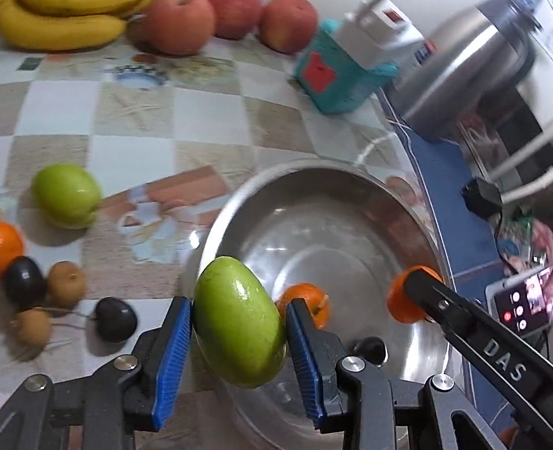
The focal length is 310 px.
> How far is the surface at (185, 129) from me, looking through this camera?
Maybe 24.0 cm.
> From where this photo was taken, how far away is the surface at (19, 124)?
17.1 cm or so.
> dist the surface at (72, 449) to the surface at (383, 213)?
Looks like 31.0 cm.
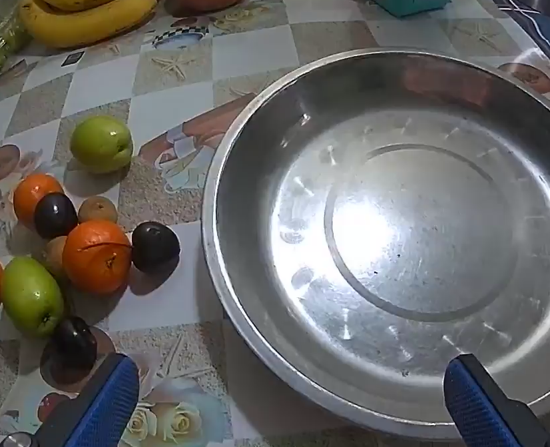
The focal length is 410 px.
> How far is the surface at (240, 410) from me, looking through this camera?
Maybe 18.4 cm.
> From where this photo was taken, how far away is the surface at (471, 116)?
25.2 cm or so.
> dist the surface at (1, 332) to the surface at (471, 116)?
Looks like 34.9 cm.
